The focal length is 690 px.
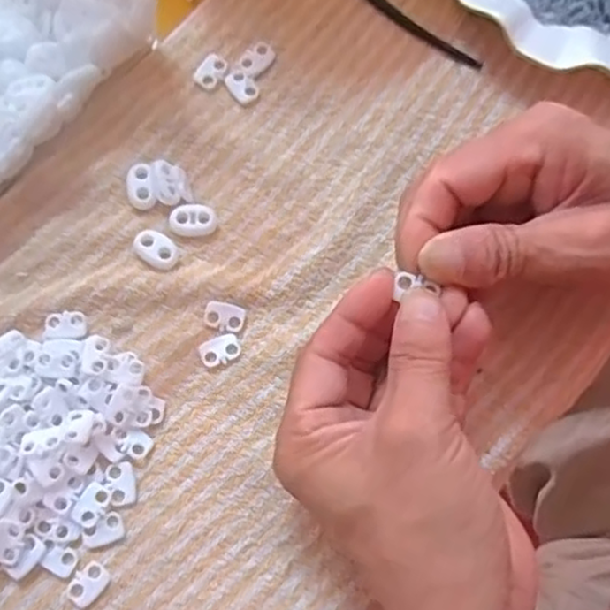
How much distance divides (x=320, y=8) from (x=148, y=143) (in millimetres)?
117

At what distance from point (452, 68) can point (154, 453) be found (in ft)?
0.800

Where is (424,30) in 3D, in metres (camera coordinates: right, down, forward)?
(0.061, -0.141, 0.376)

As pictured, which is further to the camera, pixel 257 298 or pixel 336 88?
pixel 336 88

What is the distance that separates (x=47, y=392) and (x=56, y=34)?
0.559 ft

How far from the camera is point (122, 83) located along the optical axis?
13.52 inches

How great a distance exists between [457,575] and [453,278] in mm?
109

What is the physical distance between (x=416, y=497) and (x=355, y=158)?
0.184 metres

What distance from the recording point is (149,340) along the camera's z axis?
312mm

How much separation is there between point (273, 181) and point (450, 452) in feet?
0.553

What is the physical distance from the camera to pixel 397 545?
0.225 m

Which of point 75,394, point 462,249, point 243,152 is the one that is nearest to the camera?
point 462,249

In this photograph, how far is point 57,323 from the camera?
0.307m

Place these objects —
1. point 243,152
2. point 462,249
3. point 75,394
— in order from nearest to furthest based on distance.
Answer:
point 462,249 < point 75,394 < point 243,152

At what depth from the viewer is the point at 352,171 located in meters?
0.347

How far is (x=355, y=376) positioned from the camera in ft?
0.960

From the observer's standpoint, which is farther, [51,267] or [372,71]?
[372,71]

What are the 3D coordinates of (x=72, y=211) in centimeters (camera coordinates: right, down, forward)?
(-11.1, -4.4, 32.7)

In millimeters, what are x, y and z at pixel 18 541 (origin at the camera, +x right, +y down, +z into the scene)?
(-120, 99, 274)

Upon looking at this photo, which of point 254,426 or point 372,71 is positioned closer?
point 254,426

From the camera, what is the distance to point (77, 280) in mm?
315

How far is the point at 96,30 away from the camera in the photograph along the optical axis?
314 millimetres

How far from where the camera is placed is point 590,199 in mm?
270
